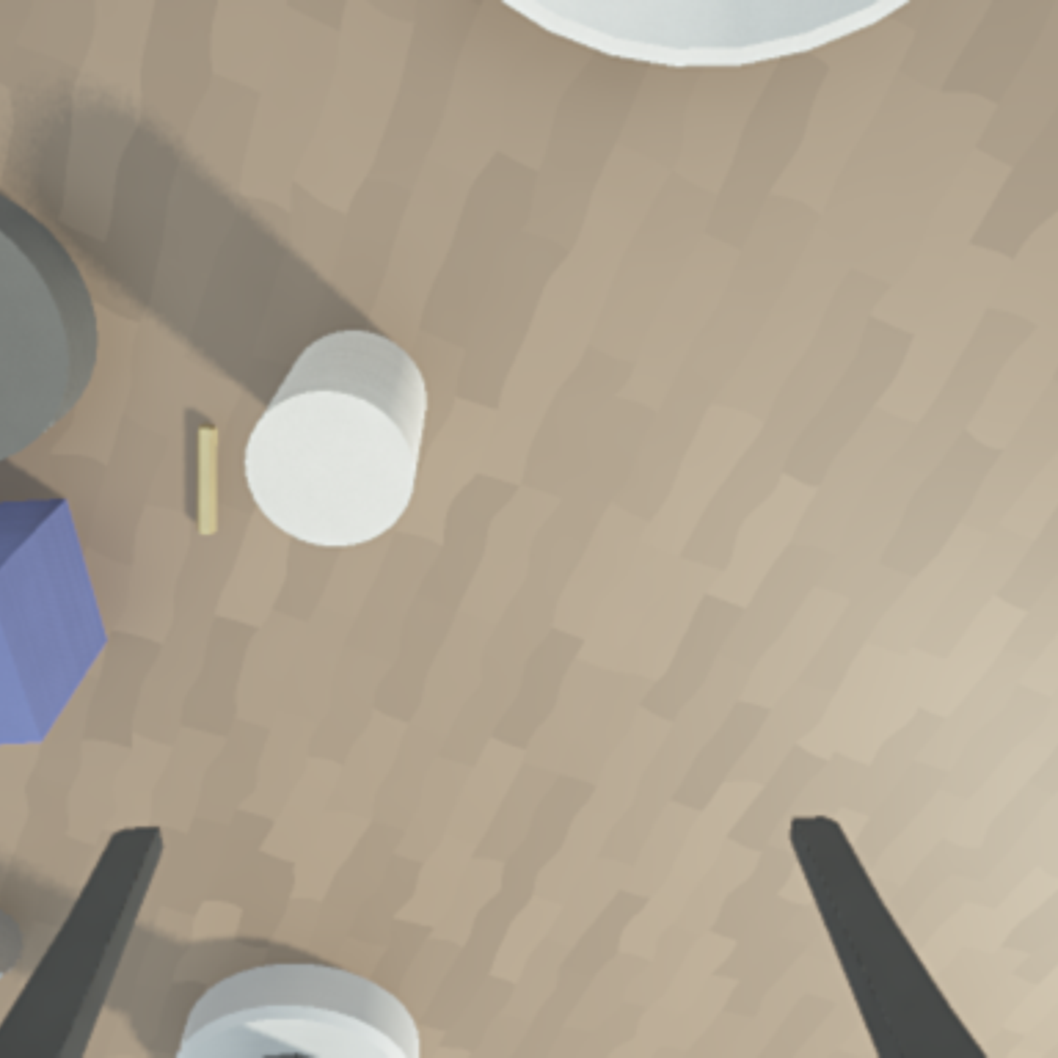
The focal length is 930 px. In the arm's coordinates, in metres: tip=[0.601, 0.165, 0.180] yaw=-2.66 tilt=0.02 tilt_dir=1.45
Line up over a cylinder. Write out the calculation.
Cylinder: at (340, 442)
Going straight down, the gripper lands at: (479, 488)
Offset right in the image ≈ -0.029 m
Offset up in the image ≈ 0.032 m
Image right, in the arm's axes = (cos(yaw), sin(yaw)) = (cos(-2.66), sin(-2.66)) = (-0.886, -0.463)
Image up, in the arm's axes = (-sin(yaw), cos(yaw)) = (0.463, -0.886)
Move = offset right × image right + offset up × image up = -0.029 × (-0.886, -0.463) + 0.032 × (0.463, -0.886) = (0.041, -0.015) m
New position = tip + move = (0.601, 0.165) + (0.041, -0.015) = (0.642, 0.150) m
Distance to move = √(0.041² + (-0.015)²) = 0.044 m
Lined up before the move (within 0.02 m)? 0.044 ≥ 0.02, so no
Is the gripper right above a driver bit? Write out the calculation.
Driver bit: at (208, 478)
Going straight down, the gripper lands at: (479, 488)
Offset right in the image ≈ -0.073 m
Offset up in the image ≈ 0.005 m
Image right, in the arm's axes = (cos(yaw), sin(yaw)) = (cos(-2.66), sin(-2.66)) = (-0.886, -0.463)
Image up, in the arm's axes = (-sin(yaw), cos(yaw)) = (0.463, -0.886)
Move = offset right × image right + offset up × image up = -0.073 × (-0.886, -0.463) + 0.005 × (0.463, -0.886) = (0.067, 0.029) m
New position = tip + move = (0.601, 0.165) + (0.067, 0.029) = (0.668, 0.194) m
Distance to move = √(0.067² + 0.029²) = 0.073 m
Lined up (within 0.02 m)? 0.073 ≥ 0.02, so no
